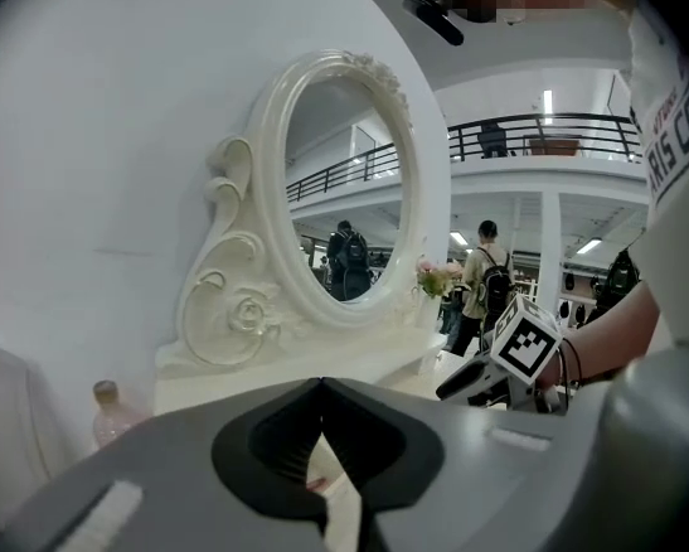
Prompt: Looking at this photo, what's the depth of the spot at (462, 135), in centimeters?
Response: Measured from the camera, the spot at (462, 135) is 265.4 centimeters away.

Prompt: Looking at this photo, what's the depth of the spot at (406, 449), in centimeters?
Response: Measured from the camera, the spot at (406, 449) is 4.6 centimeters away.

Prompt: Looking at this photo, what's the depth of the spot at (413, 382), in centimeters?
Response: Measured from the camera, the spot at (413, 382) is 45.2 centimeters away.

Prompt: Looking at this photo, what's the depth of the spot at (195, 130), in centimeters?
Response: Measured from the camera, the spot at (195, 130) is 18.5 centimeters away.

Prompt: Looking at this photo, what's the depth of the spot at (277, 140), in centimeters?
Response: Measured from the camera, the spot at (277, 140) is 22.7 centimeters away.

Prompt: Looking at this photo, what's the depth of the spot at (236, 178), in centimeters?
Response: Measured from the camera, the spot at (236, 178) is 20.6 centimeters away.

